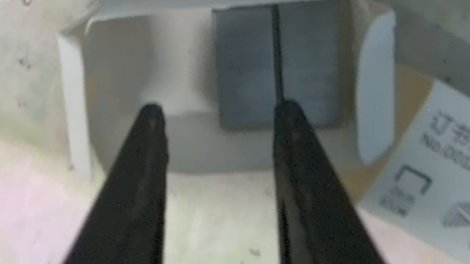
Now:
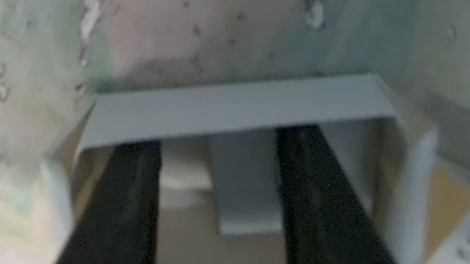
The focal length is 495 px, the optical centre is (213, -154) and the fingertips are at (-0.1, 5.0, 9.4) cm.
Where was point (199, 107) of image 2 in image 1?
[192, 2]
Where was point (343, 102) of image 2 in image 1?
out of view
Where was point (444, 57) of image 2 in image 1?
out of view
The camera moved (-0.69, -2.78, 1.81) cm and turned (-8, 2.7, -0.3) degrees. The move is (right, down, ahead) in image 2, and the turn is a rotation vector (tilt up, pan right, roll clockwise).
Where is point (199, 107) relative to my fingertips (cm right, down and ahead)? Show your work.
Match in image 1: (192, 2)
Lens distortion: small
Without the rotation = (192, 2) rotated by (8, -2.7, 0.3) degrees = (169, -71)
Shift in y = -71 − 107 = -178 px
Pixels from centre = -71 − (-154) = 83 px
Depth = (focal length × move down − pixels from centre × move ahead) ÷ shift = (495 × (-2.78) − 83 × 1.81) ÷ (-178) = (-1376.1 − 150.23) ÷ (-178) = -1526.33 ÷ (-178) = 8.6 cm
Right of the camera ≈ -0.2 cm
Down from the camera ≈ 4.2 cm
Offset = (right, down, depth) − fingertips = (-0.2, 4.2, 8.6) − (-0.1, 5.0, 9.4) = (-0.1, -0.8, -0.8) cm
Between the fingers? maybe
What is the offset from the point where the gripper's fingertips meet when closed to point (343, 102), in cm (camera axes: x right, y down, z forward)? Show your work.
Match in image 1: out of view, so can't triangulate
Depth ≈ 8.7 cm
Right of the camera ≈ 2.3 cm
Down from the camera ≈ 4.2 cm
Offset = (right, down, depth) − fingertips = (2.3, 4.2, 8.7) − (-0.1, 5.0, 9.4) = (2.4, -0.8, -0.7) cm
Between the fingers? maybe
